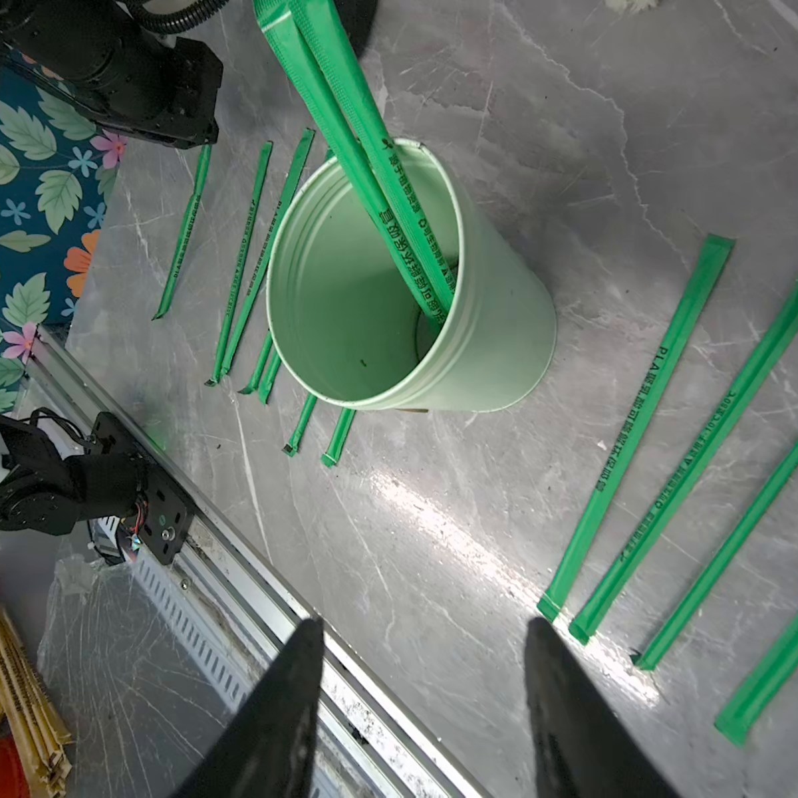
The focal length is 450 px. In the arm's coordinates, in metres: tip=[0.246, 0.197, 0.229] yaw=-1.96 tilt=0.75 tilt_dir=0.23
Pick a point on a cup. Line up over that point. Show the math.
Cup: at (511, 331)
Where the gripper would land: (575, 515)
Offset right in the image ≈ -0.013 m
Offset up in the image ≈ 0.092 m
Image right, in the arm's axes = (cos(yaw), sin(yaw)) = (cos(-1.96), sin(-1.96)) = (-0.379, -0.925)
Image up, in the arm's axes = (-sin(yaw), cos(yaw)) = (0.925, -0.379)
Move = offset right × image right + offset up × image up = -0.013 × (-0.379, -0.925) + 0.092 × (0.925, -0.379) = (0.090, -0.023) m
Goal = tip + move = (0.246, 0.197) + (0.090, -0.023) = (0.336, 0.174) m
Distance to move = √(0.090² + (-0.023)²) = 0.093 m
Already lined up (within 0.02 m)? 0.093 ≥ 0.02, so no
